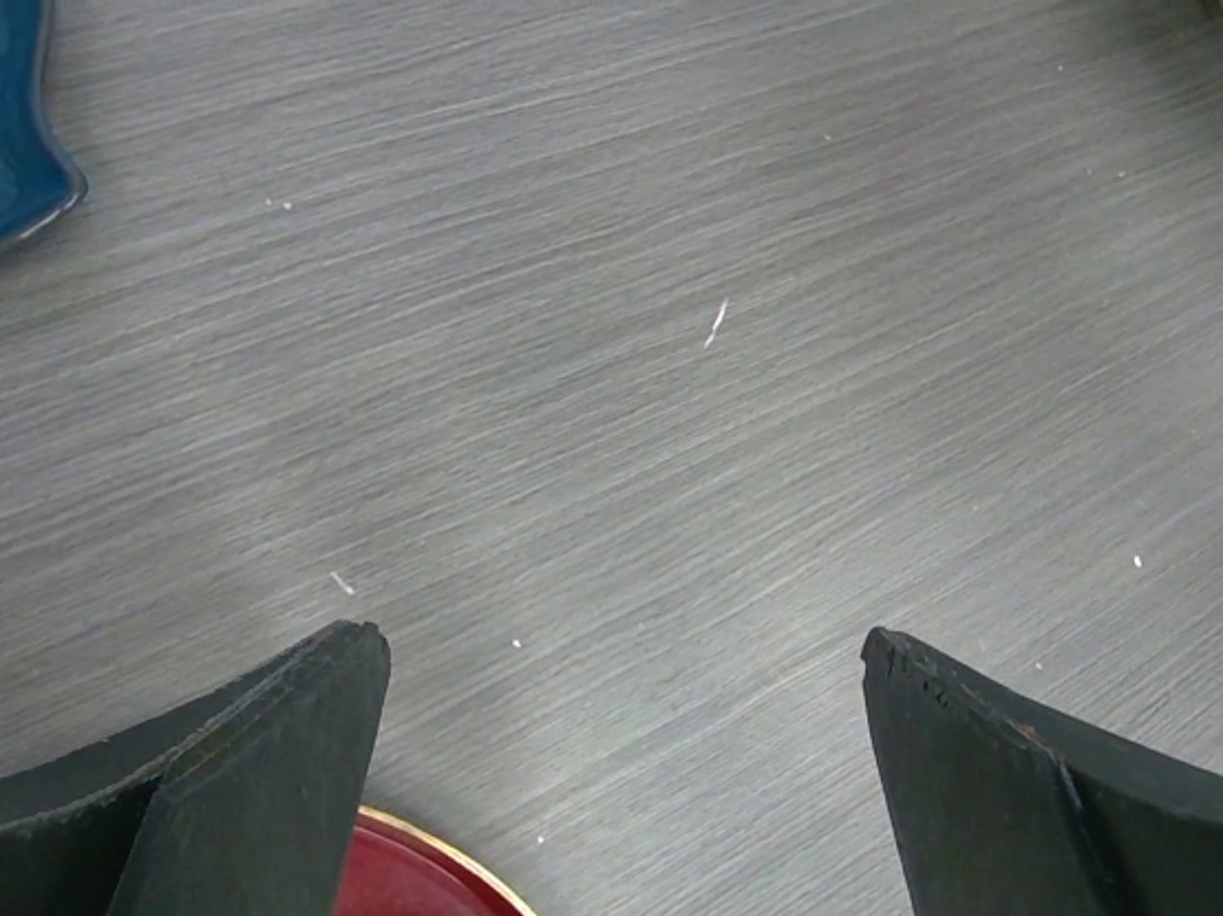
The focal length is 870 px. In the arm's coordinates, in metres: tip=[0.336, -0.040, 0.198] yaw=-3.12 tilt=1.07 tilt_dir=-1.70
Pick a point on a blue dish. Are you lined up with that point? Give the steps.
Blue dish: pixel (3, 175)
Going straight down, the gripper lands at: (494, 664)
Error right in the picture ≈ -0.168 m
Error up in the picture ≈ 0.159 m
Picture right, in the arm's axes = (cos(yaw), sin(yaw)) = (cos(-3.12), sin(-3.12)) = (-1.000, -0.022)
Picture up, in the arm's axes = (-sin(yaw), cos(yaw)) = (0.022, -1.000)
Move = error right × picture right + error up × picture up = -0.168 × (-1.000, -0.022) + 0.159 × (0.022, -1.000) = (0.171, -0.155) m
New position = tip + move = (0.336, -0.040) + (0.171, -0.155) = (0.507, -0.195) m
Distance to move = √(0.171² + (-0.155)²) = 0.231 m
Lined up (within 0.02 m)? 0.231 ≥ 0.02, so no
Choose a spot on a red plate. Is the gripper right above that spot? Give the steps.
Red plate: pixel (424, 914)
Going straight down, the gripper lands at: (494, 664)
Error right in the picture ≈ -0.023 m
Error up in the picture ≈ -0.086 m
Picture right, in the arm's axes = (cos(yaw), sin(yaw)) = (cos(-3.12), sin(-3.12)) = (-1.000, -0.022)
Picture up, in the arm's axes = (-sin(yaw), cos(yaw)) = (0.022, -1.000)
Move = error right × picture right + error up × picture up = -0.023 × (-1.000, -0.022) + (-0.086) × (0.022, -1.000) = (0.021, 0.087) m
New position = tip + move = (0.336, -0.040) + (0.021, 0.087) = (0.357, 0.047) m
Distance to move = √(0.021² + 0.087²) = 0.089 m
Lined up (within 0.02 m)? 0.089 ≥ 0.02, so no
